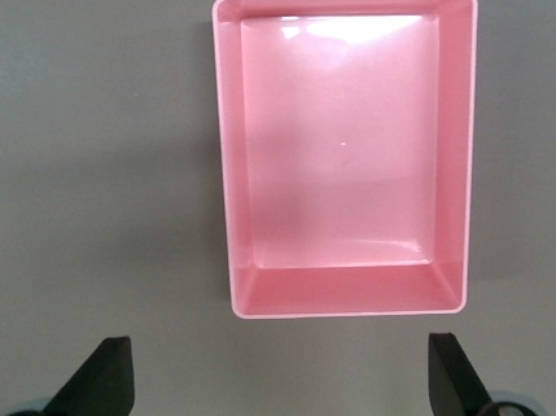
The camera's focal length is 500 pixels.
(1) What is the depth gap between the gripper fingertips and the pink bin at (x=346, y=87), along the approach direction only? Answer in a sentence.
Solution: Counting only the direction the gripper points, the pink bin at (x=346, y=87) is ahead of the jaw tips by 16.3in.
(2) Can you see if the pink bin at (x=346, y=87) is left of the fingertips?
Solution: nope
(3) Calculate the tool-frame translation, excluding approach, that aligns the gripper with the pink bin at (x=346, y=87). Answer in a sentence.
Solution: To center the pink bin at (x=346, y=87) on the tool axis, the gripper moves 2.0in to the right and 3.7in up.
